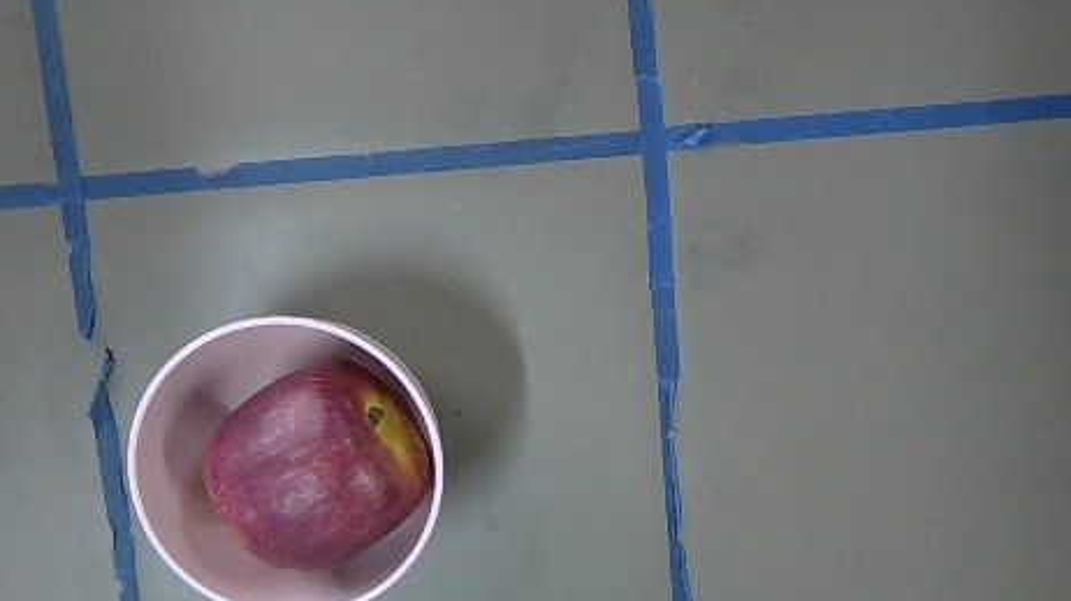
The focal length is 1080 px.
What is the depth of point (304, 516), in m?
0.406
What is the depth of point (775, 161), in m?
0.447
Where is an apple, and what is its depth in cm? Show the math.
Location: (321, 462)
Opposite edges: (230, 524), (404, 408)
Size in the image = √((404 − 230)² + (524 − 408)²) = 209 px
Actual size ≈ 7.8 cm
Distance from the camera = focal length × actual size ÷ size in the image = 1080 × 7.8 ÷ 209 = 40.3 cm
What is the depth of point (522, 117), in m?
0.445
